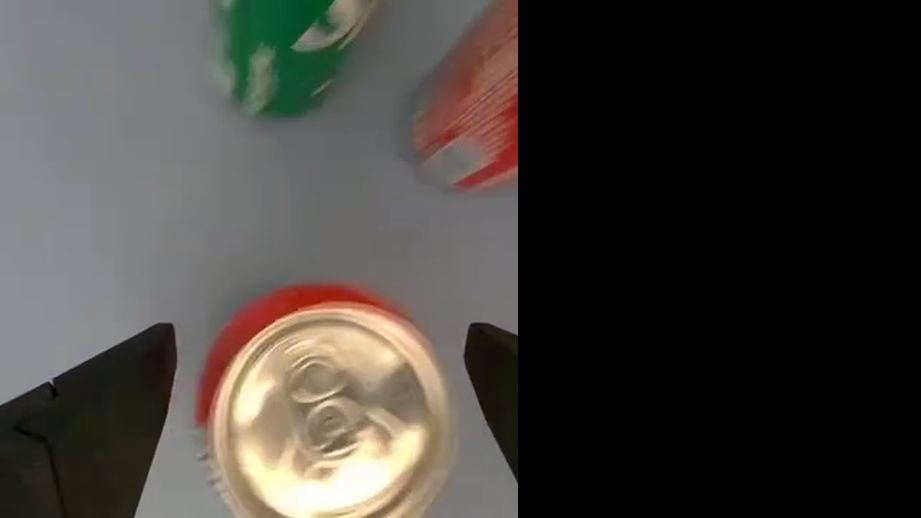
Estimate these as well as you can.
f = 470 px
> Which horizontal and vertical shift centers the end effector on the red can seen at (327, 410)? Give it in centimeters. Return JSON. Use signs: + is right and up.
{"right_cm": 0.1, "up_cm": -1.2}
